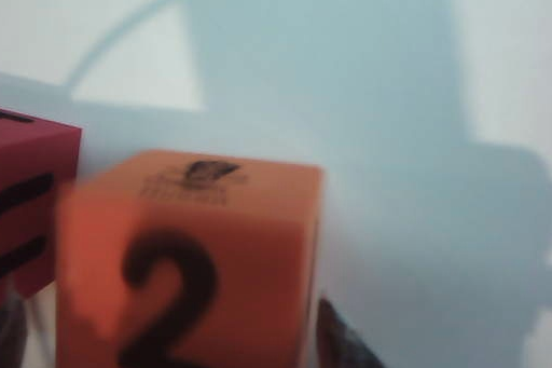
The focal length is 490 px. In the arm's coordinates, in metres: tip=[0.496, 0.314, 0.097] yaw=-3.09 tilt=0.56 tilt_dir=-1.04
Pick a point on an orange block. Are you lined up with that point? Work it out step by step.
Orange block: at (189, 262)
Going straight down, the gripper lands at: (169, 310)
Gap right in the picture ≈ 0.005 m
Gap up in the picture ≈ 0.011 m
Picture right, in the arm's axes = (cos(yaw), sin(yaw)) = (cos(-3.09), sin(-3.09)) = (-0.999, -0.052)
Picture up, in the arm's axes = (-sin(yaw), cos(yaw)) = (0.052, -0.999)
Move = gap right × picture right + gap up × picture up = 0.005 × (-0.999, -0.052) + 0.011 × (0.052, -0.999) = (-0.004, -0.011) m
New position = tip + move = (0.496, 0.314) + (-0.004, -0.011) = (0.492, 0.303) m
Length of the move = √((-0.004)² + (-0.011)²) = 0.012 m
Lined up (within 0.02 m)? 0.012 < 0.02, so yes
